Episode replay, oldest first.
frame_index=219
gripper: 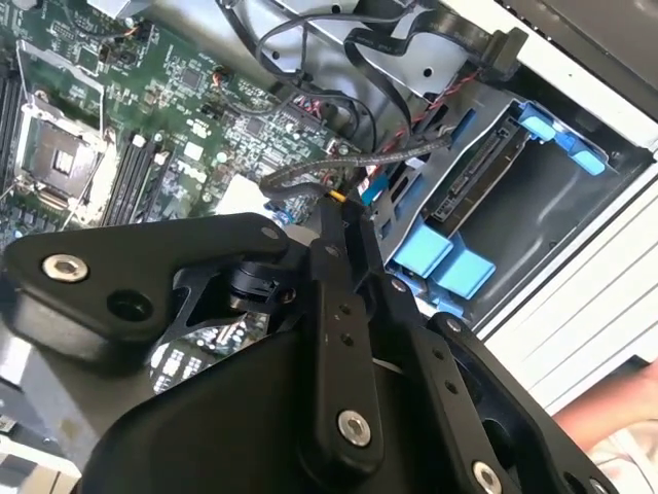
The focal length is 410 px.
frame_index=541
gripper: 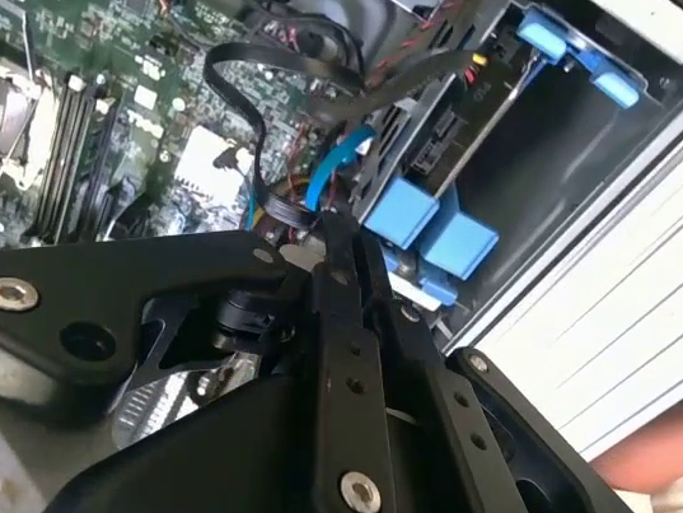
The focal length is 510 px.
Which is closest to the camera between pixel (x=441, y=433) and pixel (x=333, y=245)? Pixel (x=441, y=433)
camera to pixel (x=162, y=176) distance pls 14.4 in
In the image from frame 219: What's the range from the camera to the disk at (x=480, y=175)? 8.0 in
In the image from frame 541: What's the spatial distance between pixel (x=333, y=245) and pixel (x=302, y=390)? 2.2 in
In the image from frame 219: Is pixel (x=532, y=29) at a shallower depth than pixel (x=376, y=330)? No
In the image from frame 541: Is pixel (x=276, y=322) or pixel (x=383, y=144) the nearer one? Pixel (x=276, y=322)
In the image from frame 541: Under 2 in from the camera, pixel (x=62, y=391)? No
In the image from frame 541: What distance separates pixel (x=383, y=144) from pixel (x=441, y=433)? 7.7 in
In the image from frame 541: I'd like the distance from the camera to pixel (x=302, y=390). 3.4 in
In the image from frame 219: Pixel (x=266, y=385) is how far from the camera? 2.9 in
